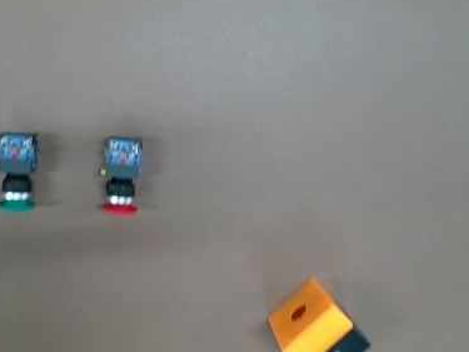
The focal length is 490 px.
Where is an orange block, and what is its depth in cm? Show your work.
Position in the image: (309, 322)
Opposite edges: (281, 348), (334, 301)
Size in the image = √((334 − 281)² + (348 − 301)²) = 71 px
Actual size ≈ 7.4 cm
Depth = focal length × actual size ÷ size in the image = 490 × 7.4 ÷ 71 = 51.1 cm
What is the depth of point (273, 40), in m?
0.497
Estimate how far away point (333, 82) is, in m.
0.511
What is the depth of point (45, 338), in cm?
55.2
